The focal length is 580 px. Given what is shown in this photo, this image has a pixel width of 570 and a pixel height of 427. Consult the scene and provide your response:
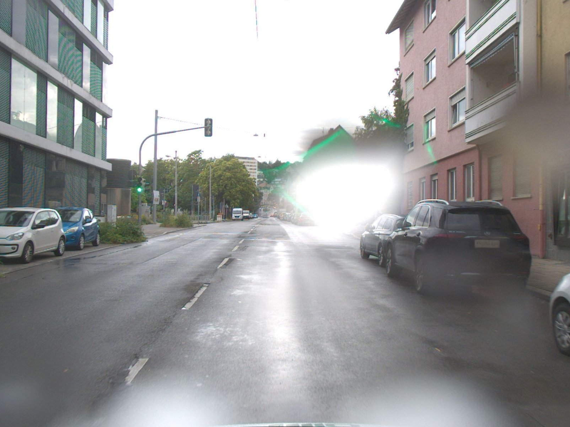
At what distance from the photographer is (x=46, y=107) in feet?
96.0

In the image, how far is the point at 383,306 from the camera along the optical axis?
30.7 feet

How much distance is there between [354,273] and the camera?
14.5m

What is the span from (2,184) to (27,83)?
5226 mm

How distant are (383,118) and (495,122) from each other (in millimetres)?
59337

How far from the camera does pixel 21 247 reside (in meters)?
15.7

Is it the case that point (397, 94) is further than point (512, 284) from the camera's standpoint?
Yes

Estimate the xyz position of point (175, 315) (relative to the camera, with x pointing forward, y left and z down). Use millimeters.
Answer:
(8246, 1564, 1389)

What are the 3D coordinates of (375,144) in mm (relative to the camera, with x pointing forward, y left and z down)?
(65048, -10262, -7463)

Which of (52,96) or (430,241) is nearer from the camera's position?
(430,241)

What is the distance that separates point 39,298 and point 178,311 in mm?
2795

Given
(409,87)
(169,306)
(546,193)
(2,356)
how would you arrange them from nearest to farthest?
(2,356), (169,306), (546,193), (409,87)

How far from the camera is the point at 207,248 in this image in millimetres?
22114

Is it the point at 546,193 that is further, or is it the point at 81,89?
the point at 81,89

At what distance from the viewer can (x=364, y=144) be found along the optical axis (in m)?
63.8

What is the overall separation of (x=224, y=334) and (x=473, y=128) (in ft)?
53.3

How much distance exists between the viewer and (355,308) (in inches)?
362

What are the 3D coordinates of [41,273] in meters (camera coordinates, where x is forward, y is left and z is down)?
(13.86, 5.87, 1.38)

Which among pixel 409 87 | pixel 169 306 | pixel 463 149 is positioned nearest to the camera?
pixel 169 306

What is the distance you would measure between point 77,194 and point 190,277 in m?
23.7

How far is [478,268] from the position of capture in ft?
33.5

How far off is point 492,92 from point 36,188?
21299 millimetres

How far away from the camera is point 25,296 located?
9928mm
